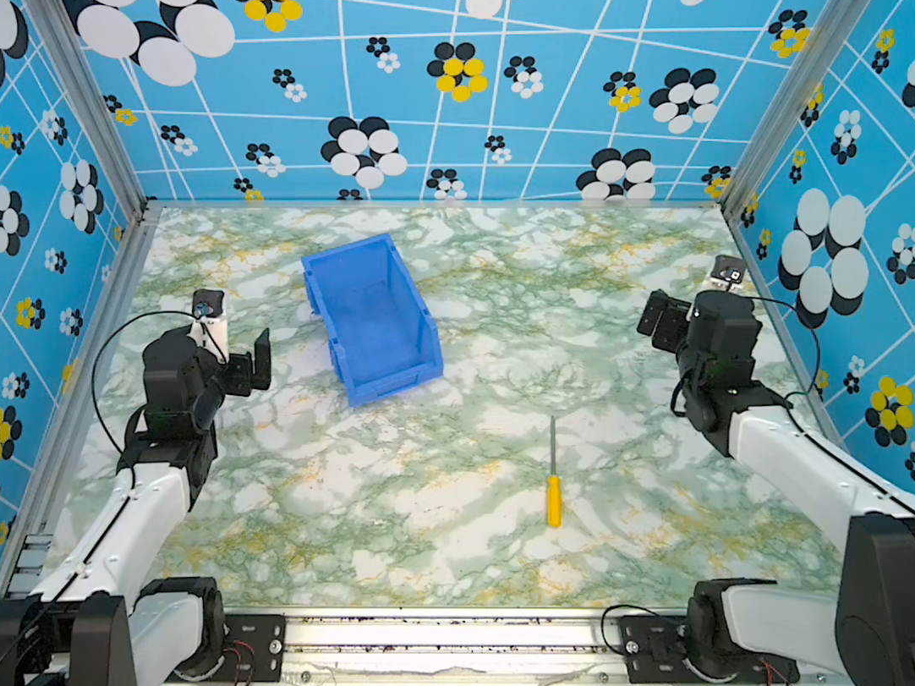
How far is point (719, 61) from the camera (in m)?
1.02
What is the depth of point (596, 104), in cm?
109.8
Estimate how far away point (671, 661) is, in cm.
73.5
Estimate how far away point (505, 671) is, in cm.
73.8
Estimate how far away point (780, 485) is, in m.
0.56
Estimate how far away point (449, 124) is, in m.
1.13
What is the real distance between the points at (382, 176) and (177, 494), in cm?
76.3
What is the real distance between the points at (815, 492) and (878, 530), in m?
0.09
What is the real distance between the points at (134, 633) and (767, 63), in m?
1.16
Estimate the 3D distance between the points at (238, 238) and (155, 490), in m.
0.66
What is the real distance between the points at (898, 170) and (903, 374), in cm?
27.8
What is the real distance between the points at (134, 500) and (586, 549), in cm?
58.0
